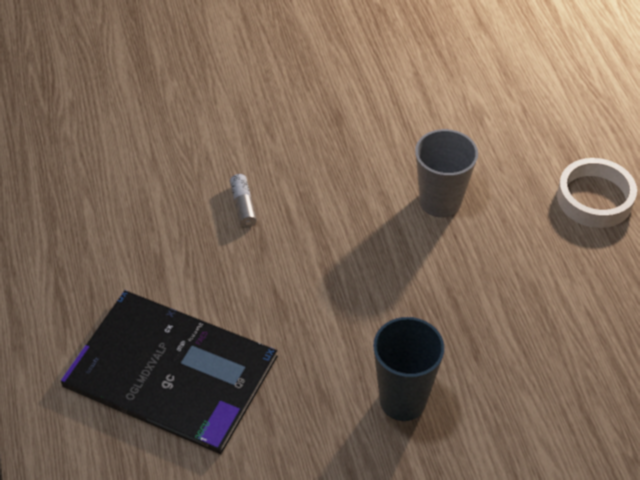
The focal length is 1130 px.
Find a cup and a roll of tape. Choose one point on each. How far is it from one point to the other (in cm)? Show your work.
Cup: at (444, 158), depth ≈ 136.1 cm
Roll of tape: at (599, 171), depth ≈ 139.8 cm
Gap across the image ≈ 19.6 cm
Depth gap = 139.8 - 136.1 = 3.7 cm
Total distance = √(gap across the image² + depth gap²) = √(19.6² + 3.7²) = 19.9 cm
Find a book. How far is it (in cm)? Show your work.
Location: (171, 370)
Edges: (92, 335), (250, 403)
Apparent size = √((250 - 92)² + (403 - 335)²) = 172 px
True size ≈ 19.7 cm
Distance from the camera = focal length × true size / apparent size = 1130 × 19.7 / 172 = 129.4 cm
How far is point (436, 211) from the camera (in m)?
1.355
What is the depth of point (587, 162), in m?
1.388
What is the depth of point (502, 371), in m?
1.228
